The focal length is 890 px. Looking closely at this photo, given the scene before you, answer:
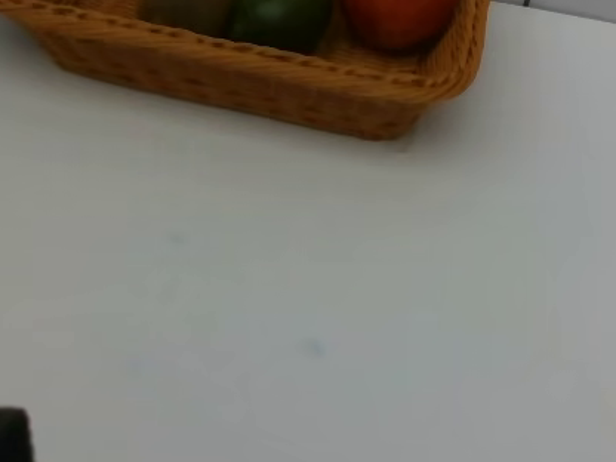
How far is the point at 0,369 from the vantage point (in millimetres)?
428

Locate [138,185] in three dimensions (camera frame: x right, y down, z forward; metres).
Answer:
(-0.098, -0.026, 0.517)

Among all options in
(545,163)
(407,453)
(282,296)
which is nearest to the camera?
(407,453)

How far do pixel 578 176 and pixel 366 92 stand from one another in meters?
0.155

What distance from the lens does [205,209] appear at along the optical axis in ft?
1.670

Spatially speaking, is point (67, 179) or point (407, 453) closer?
point (407, 453)

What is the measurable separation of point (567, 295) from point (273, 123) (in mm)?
208

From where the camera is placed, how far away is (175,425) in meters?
0.417

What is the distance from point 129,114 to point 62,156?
0.174 ft

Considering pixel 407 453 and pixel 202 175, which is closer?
pixel 407 453

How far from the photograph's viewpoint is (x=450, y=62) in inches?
21.04

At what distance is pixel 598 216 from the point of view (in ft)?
1.759

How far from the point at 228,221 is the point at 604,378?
0.713 feet

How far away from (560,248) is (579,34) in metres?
0.222

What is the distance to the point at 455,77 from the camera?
504mm

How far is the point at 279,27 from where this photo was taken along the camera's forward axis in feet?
1.775

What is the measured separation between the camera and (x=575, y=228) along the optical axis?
20.77 inches

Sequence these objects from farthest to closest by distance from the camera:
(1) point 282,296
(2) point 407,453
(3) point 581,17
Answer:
1. (3) point 581,17
2. (1) point 282,296
3. (2) point 407,453

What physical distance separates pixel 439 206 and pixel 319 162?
7.8cm

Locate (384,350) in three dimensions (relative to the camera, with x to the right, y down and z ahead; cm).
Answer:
(3.9, 6.1, 45.6)

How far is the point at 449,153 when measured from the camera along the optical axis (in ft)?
1.844

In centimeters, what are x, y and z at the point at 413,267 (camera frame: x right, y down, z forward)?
(5.9, 2.0, 49.5)

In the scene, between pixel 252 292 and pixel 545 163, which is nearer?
pixel 252 292
